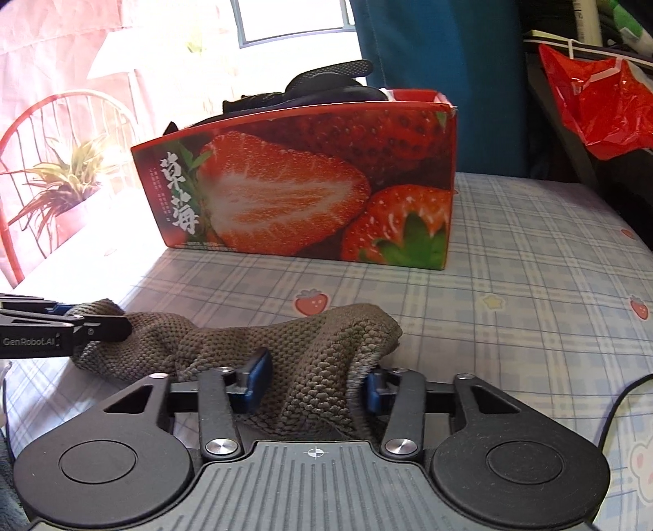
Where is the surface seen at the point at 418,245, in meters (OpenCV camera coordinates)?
(0.082, -0.031, 0.223)

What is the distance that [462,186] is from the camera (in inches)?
14.61

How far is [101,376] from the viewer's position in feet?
0.623

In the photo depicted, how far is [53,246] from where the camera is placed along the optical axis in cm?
45.3

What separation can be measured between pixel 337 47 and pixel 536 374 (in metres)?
2.112

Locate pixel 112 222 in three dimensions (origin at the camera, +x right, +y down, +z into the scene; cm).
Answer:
(-37.4, -11.9, 47.4)

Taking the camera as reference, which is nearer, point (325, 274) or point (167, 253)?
point (325, 274)

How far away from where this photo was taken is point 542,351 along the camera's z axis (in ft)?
0.499

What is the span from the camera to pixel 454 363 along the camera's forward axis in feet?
0.535

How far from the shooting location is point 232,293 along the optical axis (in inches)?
9.86

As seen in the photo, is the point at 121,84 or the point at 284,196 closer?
the point at 284,196

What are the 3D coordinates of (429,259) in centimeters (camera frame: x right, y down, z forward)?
(9.3, -2.0, 22.7)

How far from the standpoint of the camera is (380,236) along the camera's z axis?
0.758 ft

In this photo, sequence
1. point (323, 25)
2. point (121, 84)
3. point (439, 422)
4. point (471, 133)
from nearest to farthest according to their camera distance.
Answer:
point (439, 422) → point (471, 133) → point (121, 84) → point (323, 25)

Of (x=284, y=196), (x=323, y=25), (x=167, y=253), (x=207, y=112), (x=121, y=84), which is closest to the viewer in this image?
(x=284, y=196)

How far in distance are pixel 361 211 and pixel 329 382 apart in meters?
0.146

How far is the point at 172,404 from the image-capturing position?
0.080 metres

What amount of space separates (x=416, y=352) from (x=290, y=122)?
0.176m

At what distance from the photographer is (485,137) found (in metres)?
0.393

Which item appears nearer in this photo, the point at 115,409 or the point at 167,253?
the point at 115,409

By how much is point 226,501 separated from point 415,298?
19.5cm

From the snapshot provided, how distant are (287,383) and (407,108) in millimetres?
172

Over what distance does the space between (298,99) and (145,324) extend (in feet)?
0.809
